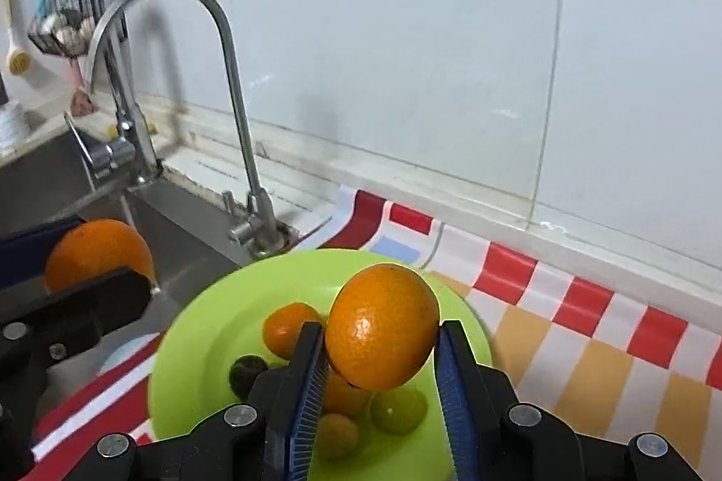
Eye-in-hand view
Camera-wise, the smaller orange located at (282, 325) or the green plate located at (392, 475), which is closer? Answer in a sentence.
Between the smaller orange located at (282, 325) and the green plate located at (392, 475), the one that comes first in depth is the green plate.
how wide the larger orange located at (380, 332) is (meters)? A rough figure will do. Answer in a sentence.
A grasp on the larger orange located at (380, 332) requires a jaw opening of about 0.03 meters.
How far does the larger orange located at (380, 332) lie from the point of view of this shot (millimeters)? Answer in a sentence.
The larger orange located at (380, 332) lies at roughly 109 millimeters from the camera.
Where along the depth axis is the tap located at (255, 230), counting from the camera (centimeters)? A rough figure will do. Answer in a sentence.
The tap located at (255, 230) is at a depth of 39 centimeters.
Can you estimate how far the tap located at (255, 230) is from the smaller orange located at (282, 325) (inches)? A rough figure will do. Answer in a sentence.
Between the smaller orange located at (282, 325) and the tap located at (255, 230), the distance is 6 inches.
